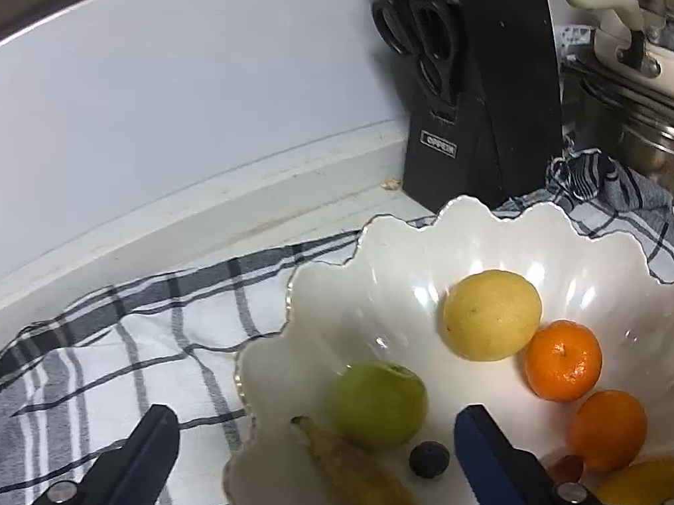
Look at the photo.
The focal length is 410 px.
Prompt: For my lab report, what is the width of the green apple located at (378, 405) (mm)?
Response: Roughly 51mm.

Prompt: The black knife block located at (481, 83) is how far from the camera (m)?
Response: Roughly 0.253m.

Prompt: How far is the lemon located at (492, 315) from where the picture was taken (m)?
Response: Roughly 0.210m.

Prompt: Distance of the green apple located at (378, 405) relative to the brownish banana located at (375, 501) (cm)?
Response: Roughly 4.8cm.

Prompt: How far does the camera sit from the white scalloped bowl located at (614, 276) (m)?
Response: Roughly 0.221m.

